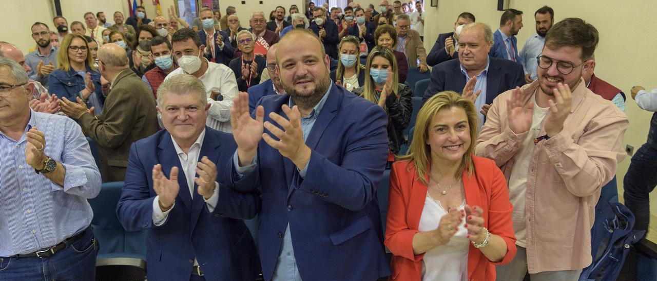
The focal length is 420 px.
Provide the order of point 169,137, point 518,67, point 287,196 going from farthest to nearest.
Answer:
1. point 518,67
2. point 169,137
3. point 287,196

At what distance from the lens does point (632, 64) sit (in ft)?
12.4

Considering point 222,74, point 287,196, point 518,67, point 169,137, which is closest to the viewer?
point 287,196

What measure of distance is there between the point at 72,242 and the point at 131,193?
17.9 inches

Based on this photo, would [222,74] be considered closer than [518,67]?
No

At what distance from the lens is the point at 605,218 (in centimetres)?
204

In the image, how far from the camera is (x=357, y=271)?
1.57 metres

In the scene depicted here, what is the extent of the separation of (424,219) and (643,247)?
1.37 meters

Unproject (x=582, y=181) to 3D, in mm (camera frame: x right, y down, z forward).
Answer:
(966, 155, 1576)

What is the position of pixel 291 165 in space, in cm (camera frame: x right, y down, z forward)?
(-13, 9, 151)

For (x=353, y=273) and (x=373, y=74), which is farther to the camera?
(x=373, y=74)

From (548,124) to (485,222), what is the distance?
0.45 meters

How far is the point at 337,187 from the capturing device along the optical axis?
1326 mm

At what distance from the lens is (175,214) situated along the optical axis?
173 centimetres

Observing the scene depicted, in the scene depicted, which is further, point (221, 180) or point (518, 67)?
point (518, 67)

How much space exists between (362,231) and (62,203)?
4.45 ft

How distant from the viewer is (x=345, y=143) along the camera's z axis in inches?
59.4

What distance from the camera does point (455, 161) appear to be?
173cm

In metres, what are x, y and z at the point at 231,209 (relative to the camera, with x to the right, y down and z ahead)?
(-0.38, 0.27, 1.61)

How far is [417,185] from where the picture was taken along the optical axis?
1.70 metres

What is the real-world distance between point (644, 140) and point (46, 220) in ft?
14.6

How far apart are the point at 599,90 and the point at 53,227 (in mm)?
3063

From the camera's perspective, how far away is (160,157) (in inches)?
70.0
